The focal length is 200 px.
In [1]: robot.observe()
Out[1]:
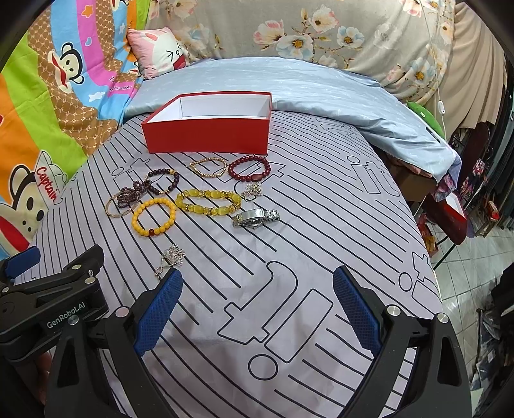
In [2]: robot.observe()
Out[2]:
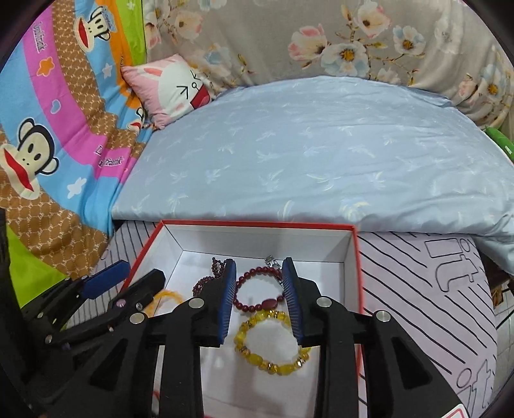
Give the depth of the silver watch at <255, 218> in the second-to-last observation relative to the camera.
The camera is separated from the silver watch at <255, 218> in the second-to-last observation by 22.4 centimeters.
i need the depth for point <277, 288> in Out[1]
Point <277, 288> in Out[1] is at a depth of 18.6 centimeters.
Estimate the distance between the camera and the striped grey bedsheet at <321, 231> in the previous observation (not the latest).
The striped grey bedsheet at <321, 231> in the previous observation (not the latest) is at a depth of 23.1 centimeters.
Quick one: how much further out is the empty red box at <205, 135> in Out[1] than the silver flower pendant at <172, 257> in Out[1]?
The distance from the camera to the empty red box at <205, 135> in Out[1] minus the distance to the silver flower pendant at <172, 257> in Out[1] comes out to 10.0 centimeters.
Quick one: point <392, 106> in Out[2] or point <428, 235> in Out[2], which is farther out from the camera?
Seen from the camera, of point <428, 235> in Out[2] and point <392, 106> in Out[2] the further one is point <392, 106> in Out[2].
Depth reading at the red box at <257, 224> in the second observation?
Along the camera's viewing axis, the red box at <257, 224> in the second observation is 20.3 centimeters out.
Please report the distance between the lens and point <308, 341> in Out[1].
The camera is separated from point <308, 341> in Out[1] by 15.0 centimeters.
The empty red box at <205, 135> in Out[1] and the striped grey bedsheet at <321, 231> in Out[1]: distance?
Taking depth into account, the empty red box at <205, 135> in Out[1] and the striped grey bedsheet at <321, 231> in Out[1] are 23.5 centimeters apart.
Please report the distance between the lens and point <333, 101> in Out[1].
In camera coordinates, point <333, 101> in Out[1] has a depth of 50.5 centimeters.
